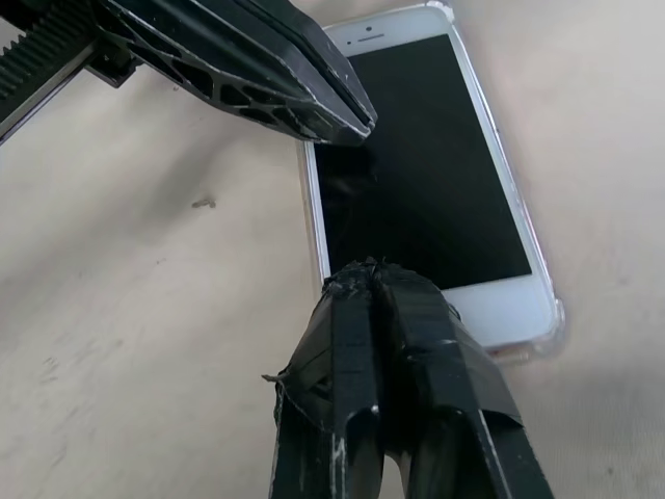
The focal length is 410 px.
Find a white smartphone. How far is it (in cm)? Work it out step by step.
Location: (423, 198)
Opposite edges: (309, 228), (505, 158)
Size in pixels = sqrt((505 - 309)^2 + (228 - 158)^2) = 208 px
Actual size ≈ 6.0 cm
Depth = focal length * actual size / size in pixels = 410 * 6.0 / 208 = 11.8 cm
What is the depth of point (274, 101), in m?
0.097
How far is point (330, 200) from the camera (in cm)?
12.1
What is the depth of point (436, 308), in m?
0.070
